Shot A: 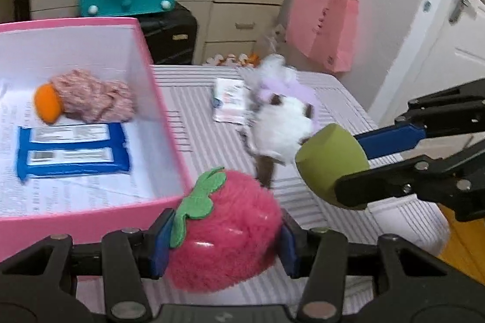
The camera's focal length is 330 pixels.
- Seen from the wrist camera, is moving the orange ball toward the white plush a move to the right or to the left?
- Right.
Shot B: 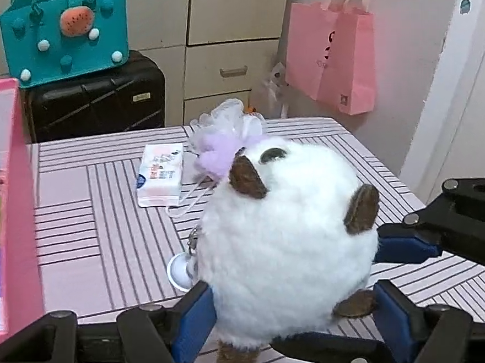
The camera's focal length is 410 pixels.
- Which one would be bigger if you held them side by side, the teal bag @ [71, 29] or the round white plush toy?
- The teal bag.
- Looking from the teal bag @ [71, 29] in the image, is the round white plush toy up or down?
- Down.
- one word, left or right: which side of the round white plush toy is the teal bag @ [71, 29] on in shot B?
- Left.
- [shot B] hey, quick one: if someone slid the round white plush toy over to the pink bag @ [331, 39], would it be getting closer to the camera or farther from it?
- Farther.
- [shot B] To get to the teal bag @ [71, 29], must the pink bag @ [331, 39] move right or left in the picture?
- Left.
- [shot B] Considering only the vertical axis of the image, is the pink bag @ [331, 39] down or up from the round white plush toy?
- Up.
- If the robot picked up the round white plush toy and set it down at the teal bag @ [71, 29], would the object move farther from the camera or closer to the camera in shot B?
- Farther.
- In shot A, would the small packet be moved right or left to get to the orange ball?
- Left.
